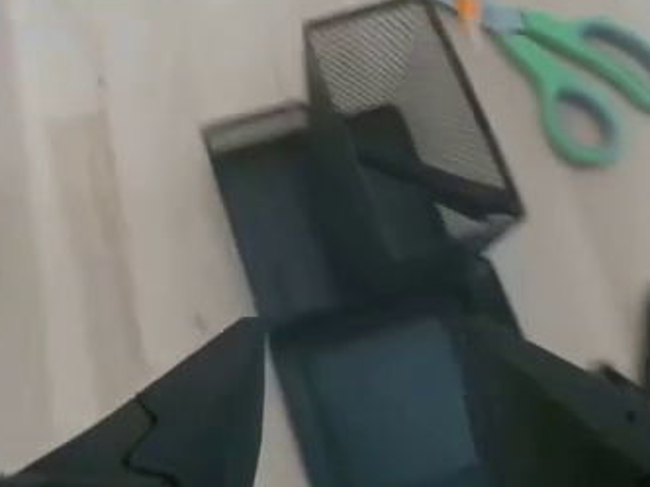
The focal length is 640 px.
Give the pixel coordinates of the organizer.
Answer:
[357,278]

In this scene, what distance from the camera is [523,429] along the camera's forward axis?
8.5 cm

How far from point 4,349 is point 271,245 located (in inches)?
5.56

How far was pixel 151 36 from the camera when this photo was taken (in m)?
0.362

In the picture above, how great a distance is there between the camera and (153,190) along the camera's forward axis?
13.23 inches

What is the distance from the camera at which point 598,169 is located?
347mm

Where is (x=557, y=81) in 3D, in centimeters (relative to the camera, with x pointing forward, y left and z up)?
(35.2, -12.8, 9.0)

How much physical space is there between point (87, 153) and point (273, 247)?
0.115 m

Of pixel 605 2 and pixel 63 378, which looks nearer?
pixel 63 378

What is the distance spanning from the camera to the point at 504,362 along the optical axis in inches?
3.54

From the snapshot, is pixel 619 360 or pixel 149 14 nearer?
pixel 619 360

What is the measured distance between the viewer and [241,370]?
0.081 m

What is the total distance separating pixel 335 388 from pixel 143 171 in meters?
0.152

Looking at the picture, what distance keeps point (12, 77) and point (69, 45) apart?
0.118 ft

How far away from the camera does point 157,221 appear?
1.087ft

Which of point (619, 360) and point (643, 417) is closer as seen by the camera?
point (643, 417)

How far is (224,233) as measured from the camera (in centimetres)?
33.1

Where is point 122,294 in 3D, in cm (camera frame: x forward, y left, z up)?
(32.0, 10.3, -2.6)
